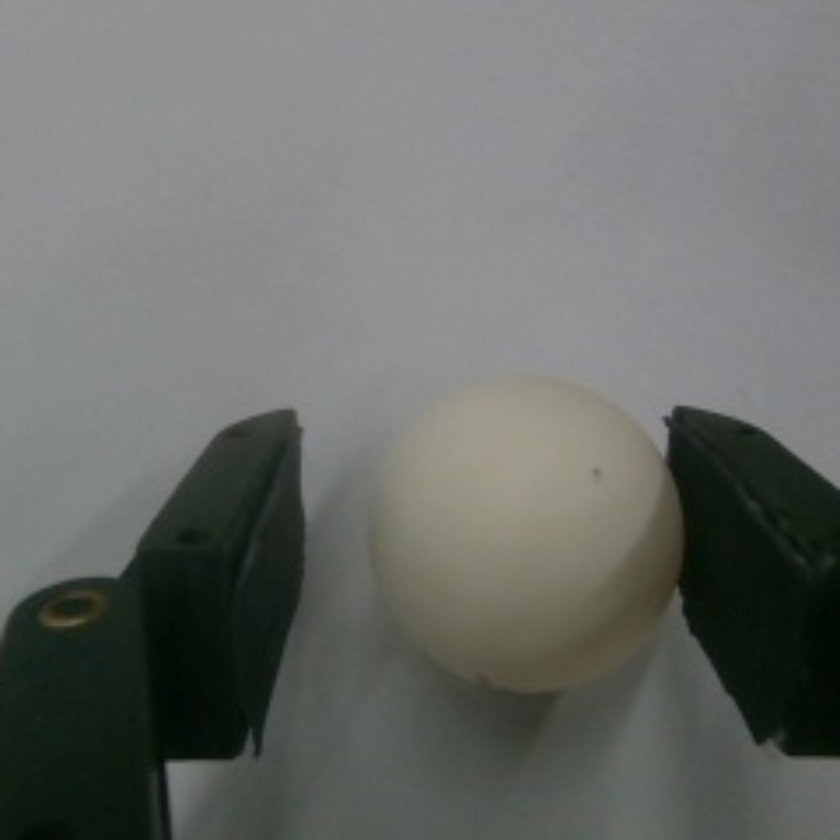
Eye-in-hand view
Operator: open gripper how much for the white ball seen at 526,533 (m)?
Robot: 0.032 m.
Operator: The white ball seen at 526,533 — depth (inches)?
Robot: 3.3 in.
